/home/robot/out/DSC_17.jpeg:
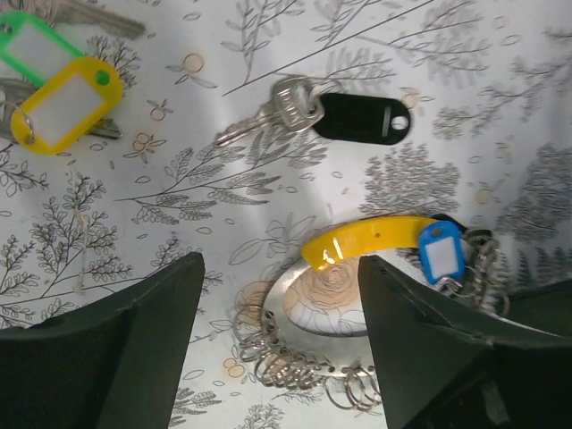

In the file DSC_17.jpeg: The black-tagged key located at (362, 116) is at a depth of 17 centimetres.
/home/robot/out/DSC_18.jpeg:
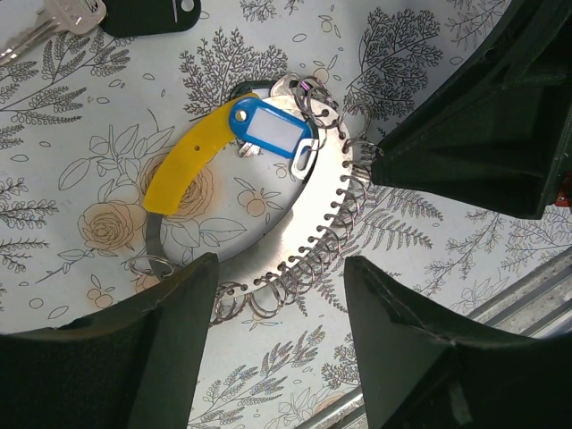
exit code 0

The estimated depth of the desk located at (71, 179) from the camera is 17 centimetres.
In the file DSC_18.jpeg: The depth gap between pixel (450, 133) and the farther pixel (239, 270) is 4 centimetres.
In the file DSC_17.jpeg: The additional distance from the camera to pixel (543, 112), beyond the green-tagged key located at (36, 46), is 6 centimetres.
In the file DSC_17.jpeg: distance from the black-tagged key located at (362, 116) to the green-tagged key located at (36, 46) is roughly 14 centimetres
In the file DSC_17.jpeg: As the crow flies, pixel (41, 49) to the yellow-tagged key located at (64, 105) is 2 centimetres.
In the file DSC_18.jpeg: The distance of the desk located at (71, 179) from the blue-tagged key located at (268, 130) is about 10 centimetres.
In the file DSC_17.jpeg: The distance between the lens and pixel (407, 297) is 10 centimetres.
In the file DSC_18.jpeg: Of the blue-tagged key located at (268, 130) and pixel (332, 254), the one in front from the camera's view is the blue-tagged key located at (268, 130).
